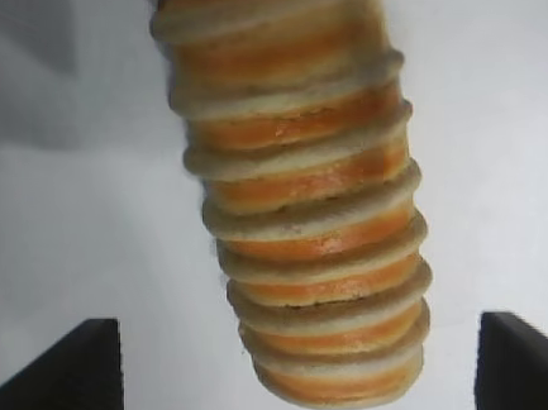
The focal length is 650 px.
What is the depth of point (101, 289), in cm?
20.9
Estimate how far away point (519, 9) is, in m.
0.17
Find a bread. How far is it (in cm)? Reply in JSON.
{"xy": [295, 109], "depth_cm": 14.5}
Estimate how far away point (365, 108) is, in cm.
15.0
